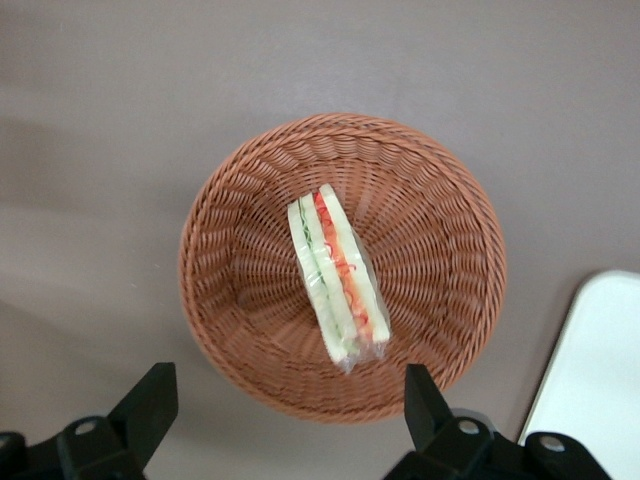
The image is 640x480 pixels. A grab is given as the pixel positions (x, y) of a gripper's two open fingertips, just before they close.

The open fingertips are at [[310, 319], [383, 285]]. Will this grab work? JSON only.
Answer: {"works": true}

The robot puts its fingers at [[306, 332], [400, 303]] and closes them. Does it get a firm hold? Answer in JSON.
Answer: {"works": true}

